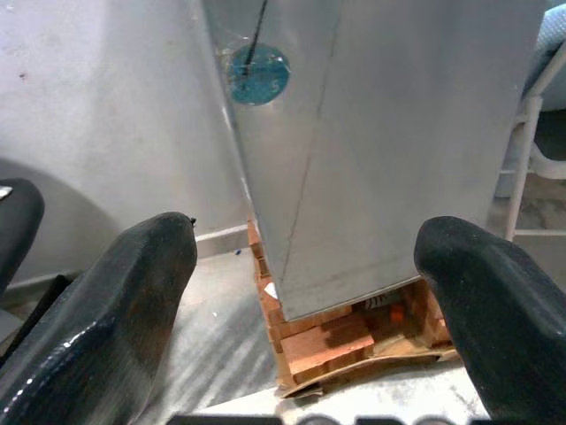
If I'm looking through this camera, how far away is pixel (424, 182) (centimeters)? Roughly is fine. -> about 58 centimeters
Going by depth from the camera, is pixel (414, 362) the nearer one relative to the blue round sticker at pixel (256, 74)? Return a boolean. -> false
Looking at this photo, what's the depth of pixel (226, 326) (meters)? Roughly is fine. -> about 0.97 meters
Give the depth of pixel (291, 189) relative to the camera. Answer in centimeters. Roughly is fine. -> about 51 centimeters
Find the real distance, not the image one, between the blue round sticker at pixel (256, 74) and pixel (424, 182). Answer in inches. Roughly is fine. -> about 13 inches
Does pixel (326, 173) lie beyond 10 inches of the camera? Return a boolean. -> true
